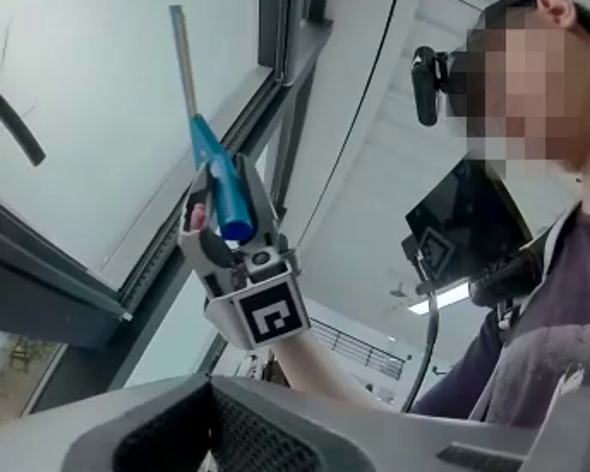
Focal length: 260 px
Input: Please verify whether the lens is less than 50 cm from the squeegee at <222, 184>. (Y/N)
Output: Y
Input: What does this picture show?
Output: Seen from below, a person with a pixelated face uses a hand-held gripper to hold a blue tool with a long thin blade near a large window.
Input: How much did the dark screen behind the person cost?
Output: The photo can't tell us what the screen cost.
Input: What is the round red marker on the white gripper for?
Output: The marker on the white gripper isn't round and red; it is a square black-and-white pattern.
